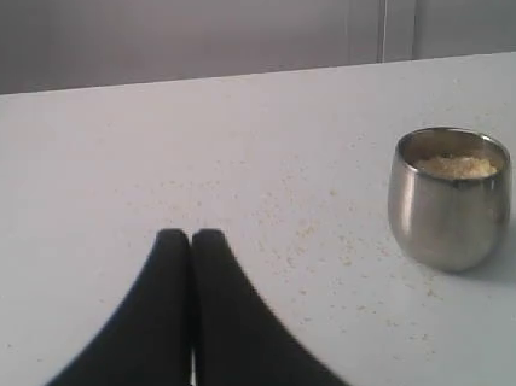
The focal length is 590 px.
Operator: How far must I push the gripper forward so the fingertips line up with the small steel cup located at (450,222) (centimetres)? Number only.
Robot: 21.6
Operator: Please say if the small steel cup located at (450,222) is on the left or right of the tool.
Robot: right
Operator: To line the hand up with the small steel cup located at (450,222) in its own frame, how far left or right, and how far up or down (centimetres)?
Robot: right by 16.1, down by 11.7
